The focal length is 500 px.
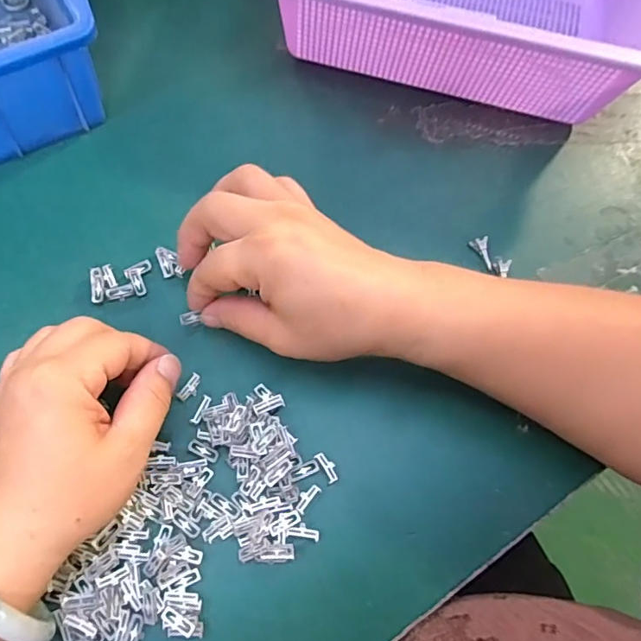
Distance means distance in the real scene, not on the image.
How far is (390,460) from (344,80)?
271mm

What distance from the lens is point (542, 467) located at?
282 mm

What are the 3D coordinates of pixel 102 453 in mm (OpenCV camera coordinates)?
(-90, 55, 191)

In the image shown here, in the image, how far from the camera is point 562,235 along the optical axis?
34.7 cm

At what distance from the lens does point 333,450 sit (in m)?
0.268

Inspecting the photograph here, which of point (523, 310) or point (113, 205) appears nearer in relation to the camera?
point (523, 310)

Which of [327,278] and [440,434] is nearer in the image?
[327,278]

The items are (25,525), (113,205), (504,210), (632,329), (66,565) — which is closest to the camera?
(25,525)

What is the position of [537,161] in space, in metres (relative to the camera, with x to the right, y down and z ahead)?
(0.140, -0.104, 0.371)

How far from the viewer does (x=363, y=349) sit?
0.789 ft

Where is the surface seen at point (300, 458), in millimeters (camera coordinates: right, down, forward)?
(-13, 73, 259)

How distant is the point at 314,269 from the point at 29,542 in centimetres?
16.1

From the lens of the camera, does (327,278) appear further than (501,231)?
No

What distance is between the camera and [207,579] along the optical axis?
232mm

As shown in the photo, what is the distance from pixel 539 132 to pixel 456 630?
31.8 cm

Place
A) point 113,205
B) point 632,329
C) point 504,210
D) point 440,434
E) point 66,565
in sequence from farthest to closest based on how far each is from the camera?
point 504,210, point 113,205, point 440,434, point 632,329, point 66,565

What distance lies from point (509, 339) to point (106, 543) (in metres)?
0.211

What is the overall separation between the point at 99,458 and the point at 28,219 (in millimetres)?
191

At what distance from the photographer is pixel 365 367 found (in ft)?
0.953

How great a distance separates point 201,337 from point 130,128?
6.49 inches

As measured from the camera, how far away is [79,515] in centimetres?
18.4

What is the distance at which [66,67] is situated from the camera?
0.955 ft

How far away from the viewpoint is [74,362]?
0.646 ft
